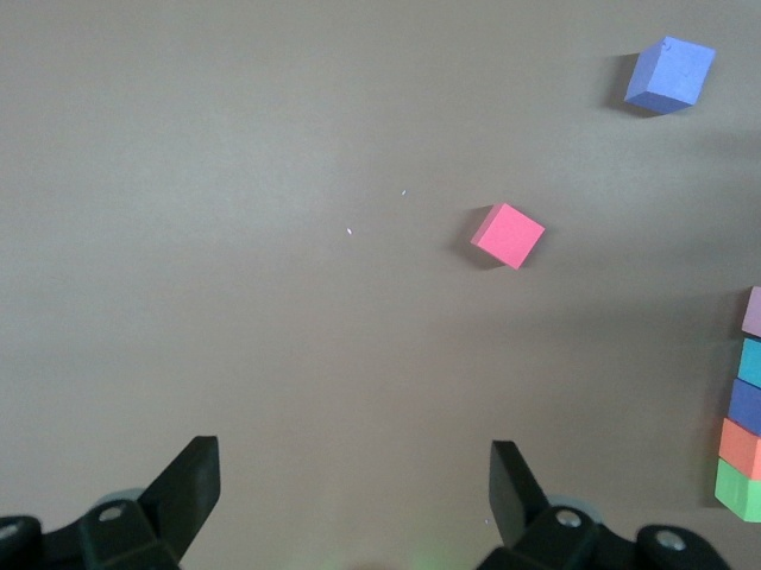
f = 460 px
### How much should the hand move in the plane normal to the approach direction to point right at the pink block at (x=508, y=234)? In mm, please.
The in-plane displacement from the gripper axis to the pink block at (x=508, y=234) amounts to 160 mm right and 95 mm up.

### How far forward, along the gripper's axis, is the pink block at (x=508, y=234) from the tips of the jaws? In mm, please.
About 404 mm, forward only.

